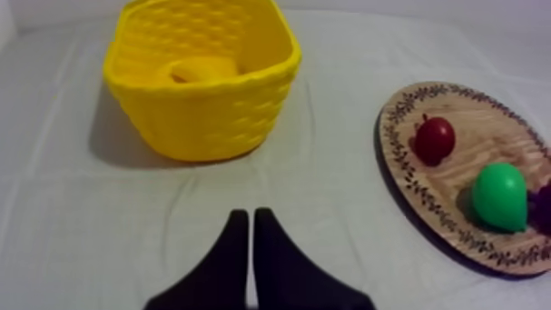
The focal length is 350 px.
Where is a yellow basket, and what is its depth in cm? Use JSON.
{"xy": [212, 129], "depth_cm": 33.5}
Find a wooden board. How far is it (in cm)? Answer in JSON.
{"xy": [481, 129], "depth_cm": 43.7}
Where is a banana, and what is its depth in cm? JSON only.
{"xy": [199, 69], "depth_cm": 49.5}
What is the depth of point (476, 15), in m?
0.704
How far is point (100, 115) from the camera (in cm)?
44.0
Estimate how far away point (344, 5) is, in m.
0.692
